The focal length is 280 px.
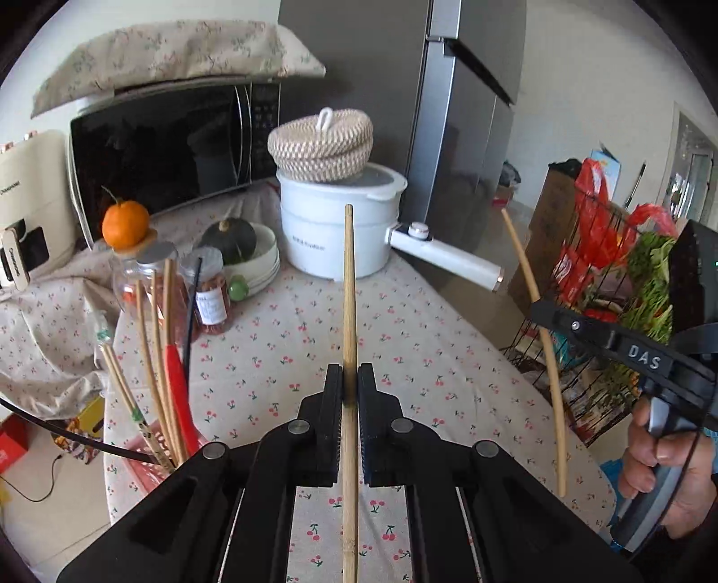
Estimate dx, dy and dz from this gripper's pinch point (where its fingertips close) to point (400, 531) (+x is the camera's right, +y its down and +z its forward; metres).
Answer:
(0.050, 0.196, 0.073)

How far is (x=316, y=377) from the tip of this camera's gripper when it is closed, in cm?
23.5

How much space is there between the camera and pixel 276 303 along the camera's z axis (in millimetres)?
451

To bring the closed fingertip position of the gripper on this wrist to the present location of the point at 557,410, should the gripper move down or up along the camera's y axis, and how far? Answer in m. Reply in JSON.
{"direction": "down", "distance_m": 0.039}

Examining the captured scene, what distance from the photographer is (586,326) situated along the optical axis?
0.413 feet

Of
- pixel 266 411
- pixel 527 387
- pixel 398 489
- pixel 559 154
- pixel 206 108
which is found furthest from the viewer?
pixel 559 154

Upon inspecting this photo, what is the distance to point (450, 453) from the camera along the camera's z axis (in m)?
0.067

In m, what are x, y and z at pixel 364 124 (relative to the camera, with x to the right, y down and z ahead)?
(0.020, -0.268, 0.353)

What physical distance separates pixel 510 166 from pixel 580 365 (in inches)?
100.39

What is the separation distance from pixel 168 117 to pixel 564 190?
3.923 ft

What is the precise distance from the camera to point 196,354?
1.143 ft

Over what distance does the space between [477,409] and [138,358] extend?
495mm

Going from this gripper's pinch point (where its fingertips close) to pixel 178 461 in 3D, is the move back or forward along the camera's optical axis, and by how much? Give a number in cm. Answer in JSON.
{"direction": "forward", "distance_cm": 3.8}

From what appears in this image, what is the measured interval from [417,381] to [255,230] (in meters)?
0.384

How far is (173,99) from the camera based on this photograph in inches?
12.39

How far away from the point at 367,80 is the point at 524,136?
8.276ft

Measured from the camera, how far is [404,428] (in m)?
0.076

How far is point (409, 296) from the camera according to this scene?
1.648 feet

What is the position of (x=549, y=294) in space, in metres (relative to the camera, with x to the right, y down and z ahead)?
(0.358, -0.015, 0.403)

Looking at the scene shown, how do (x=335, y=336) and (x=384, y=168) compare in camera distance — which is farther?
(x=384, y=168)

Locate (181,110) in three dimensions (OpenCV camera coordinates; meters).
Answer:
(-0.312, -0.354, 0.343)

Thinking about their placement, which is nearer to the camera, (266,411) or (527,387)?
(266,411)

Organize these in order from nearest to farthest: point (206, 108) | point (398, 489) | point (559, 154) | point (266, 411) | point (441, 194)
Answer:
1. point (398, 489)
2. point (266, 411)
3. point (206, 108)
4. point (441, 194)
5. point (559, 154)

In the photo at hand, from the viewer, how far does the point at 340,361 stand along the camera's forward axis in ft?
1.237

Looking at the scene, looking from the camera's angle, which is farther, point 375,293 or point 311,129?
point 375,293

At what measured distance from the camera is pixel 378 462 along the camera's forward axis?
6.8 centimetres

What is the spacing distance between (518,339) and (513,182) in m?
2.381
